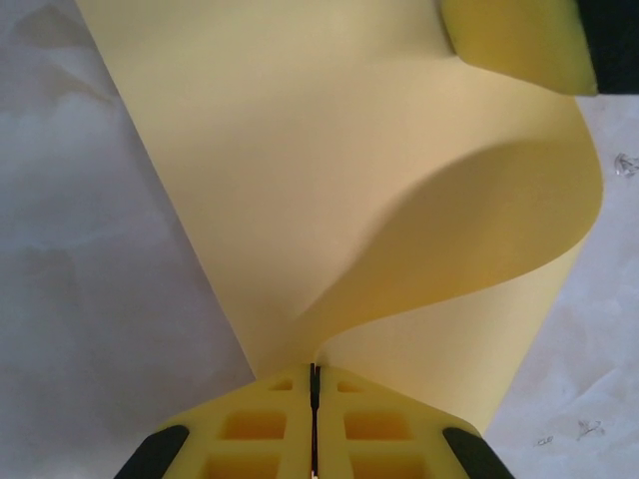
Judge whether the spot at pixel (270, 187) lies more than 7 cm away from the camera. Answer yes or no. yes
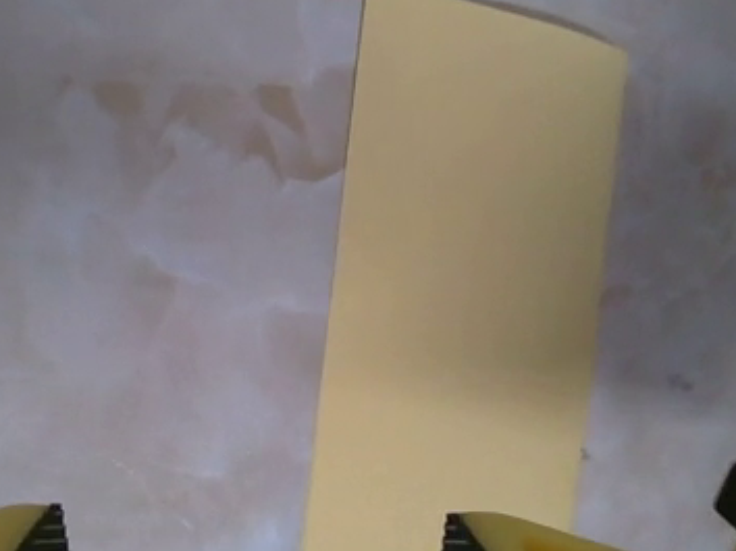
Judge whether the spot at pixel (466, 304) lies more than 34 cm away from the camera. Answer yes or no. no
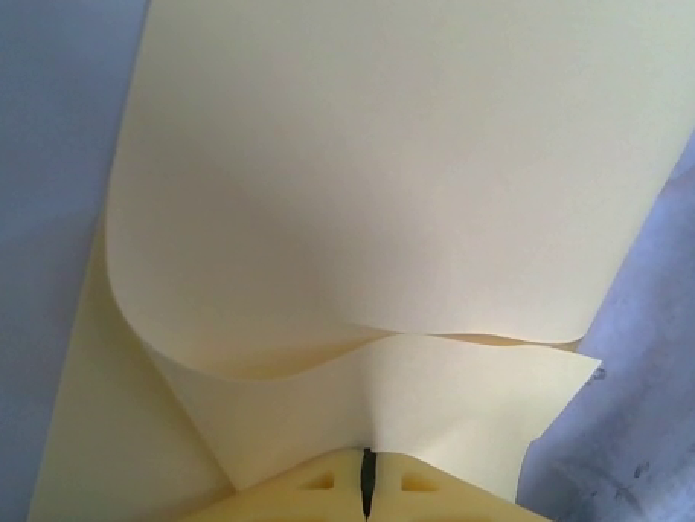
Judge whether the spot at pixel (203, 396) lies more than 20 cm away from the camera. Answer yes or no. no
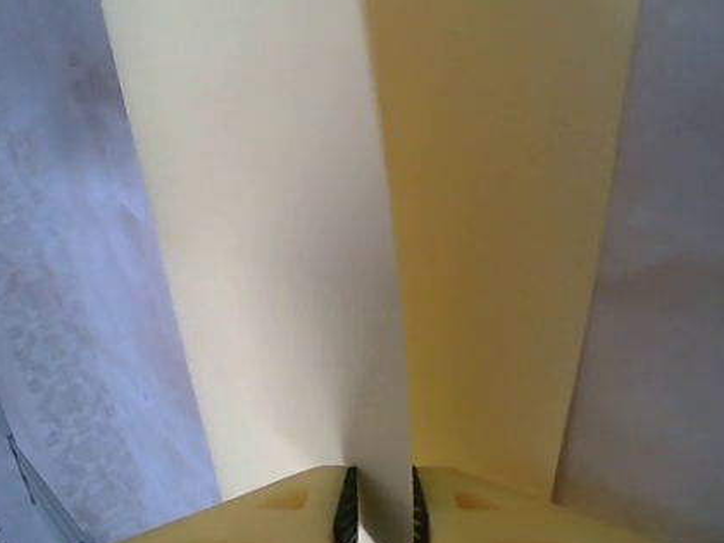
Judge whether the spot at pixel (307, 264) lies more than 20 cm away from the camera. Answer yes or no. no
